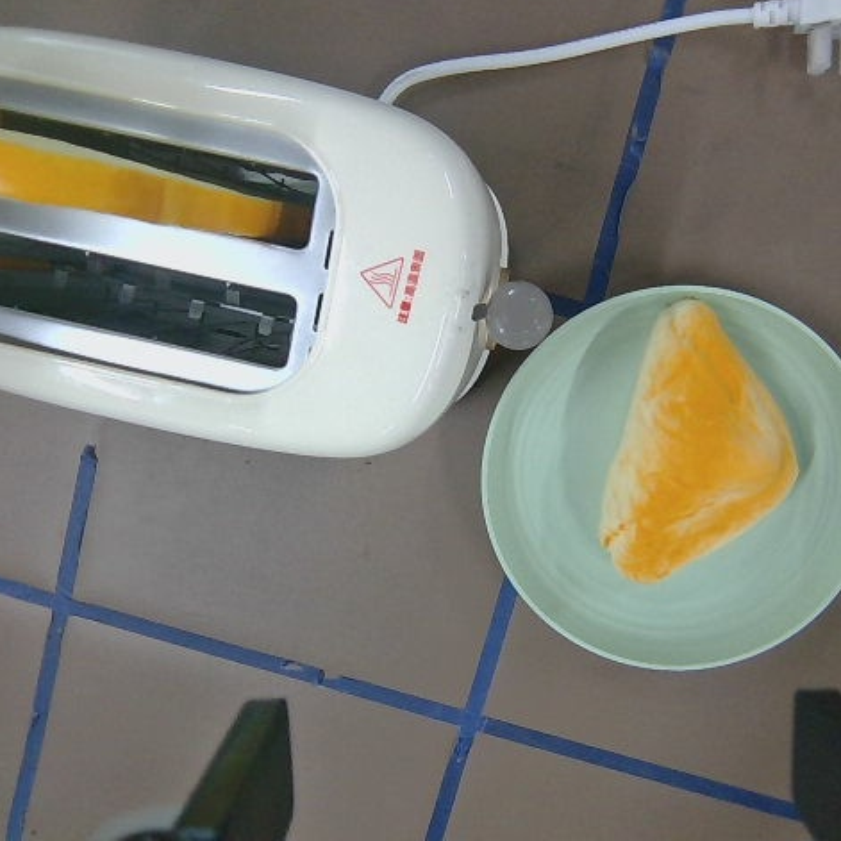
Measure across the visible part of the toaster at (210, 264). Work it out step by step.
True span ≈ 12.8 cm
Opposite edges: (179, 433), (248, 68)
Apparent span = √((248 − 179)² + (433 − 68)²) = 371 px
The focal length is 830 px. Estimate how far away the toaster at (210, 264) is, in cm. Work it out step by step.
Distance from the camera = focal length × true span / apparent span = 830 × 12.8 / 371 = 28.6 cm
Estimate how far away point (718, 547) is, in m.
0.44
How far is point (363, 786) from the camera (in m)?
0.48
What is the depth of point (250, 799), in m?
0.12
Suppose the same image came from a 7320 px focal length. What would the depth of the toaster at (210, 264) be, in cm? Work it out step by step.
Distance from the camera = focal length × true span / apparent span = 7320 × 12.8 / 371 = 252.5 cm
